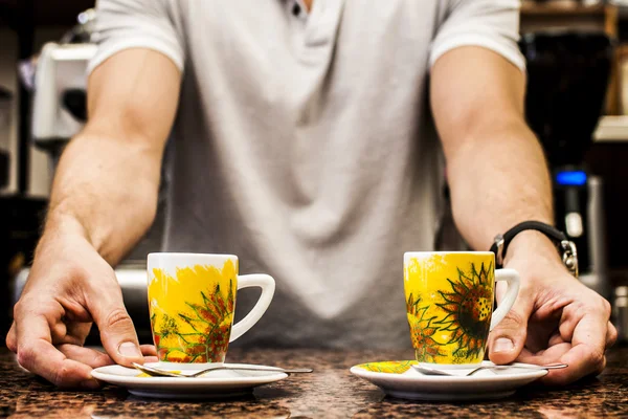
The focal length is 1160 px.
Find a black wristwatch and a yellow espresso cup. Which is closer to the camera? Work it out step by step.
Black wristwatch: pixel (547, 232), depth ≈ 88.8 cm
Yellow espresso cup: pixel (199, 306), depth ≈ 75.5 cm
Comparison: 75.5 < 88.8
Closer to the camera: yellow espresso cup
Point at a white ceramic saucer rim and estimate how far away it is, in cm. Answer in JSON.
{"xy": [184, 380], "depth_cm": 68.6}
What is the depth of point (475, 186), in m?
1.058
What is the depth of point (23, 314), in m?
0.813
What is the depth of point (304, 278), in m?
1.219
